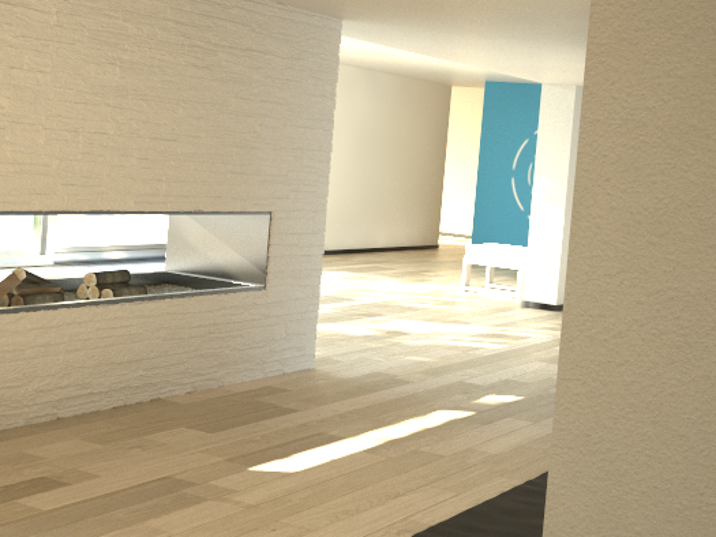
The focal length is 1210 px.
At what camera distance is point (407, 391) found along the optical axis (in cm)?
638

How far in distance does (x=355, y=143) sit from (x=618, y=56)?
12.2 meters

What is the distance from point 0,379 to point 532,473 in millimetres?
2156

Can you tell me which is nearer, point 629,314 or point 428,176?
point 629,314

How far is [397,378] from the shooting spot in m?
6.74

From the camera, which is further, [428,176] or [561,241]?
[428,176]

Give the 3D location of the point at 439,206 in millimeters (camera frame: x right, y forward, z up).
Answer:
(1102, 16207, 835)

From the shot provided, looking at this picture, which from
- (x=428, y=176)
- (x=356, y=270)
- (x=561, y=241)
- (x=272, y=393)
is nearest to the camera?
(x=272, y=393)

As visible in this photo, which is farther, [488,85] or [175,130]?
[488,85]

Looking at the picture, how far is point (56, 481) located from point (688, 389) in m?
2.85

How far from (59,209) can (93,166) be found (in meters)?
0.25

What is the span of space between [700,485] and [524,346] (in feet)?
20.3

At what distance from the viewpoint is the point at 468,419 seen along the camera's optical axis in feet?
19.1

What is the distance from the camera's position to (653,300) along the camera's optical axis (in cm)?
208

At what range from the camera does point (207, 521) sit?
402 centimetres

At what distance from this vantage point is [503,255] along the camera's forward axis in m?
11.1

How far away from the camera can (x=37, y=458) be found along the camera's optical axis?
4.63 metres

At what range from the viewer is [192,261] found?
6.64 meters

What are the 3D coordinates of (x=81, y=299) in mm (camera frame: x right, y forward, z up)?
(-1307, 5878, -141)

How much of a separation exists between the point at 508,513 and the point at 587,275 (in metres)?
2.30

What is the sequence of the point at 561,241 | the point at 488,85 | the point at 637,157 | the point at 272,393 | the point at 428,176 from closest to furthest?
the point at 637,157, the point at 272,393, the point at 561,241, the point at 488,85, the point at 428,176

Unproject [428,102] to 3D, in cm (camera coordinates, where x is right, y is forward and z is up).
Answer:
(92, 1562, 215)

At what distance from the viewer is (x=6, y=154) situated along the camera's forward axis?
4837mm
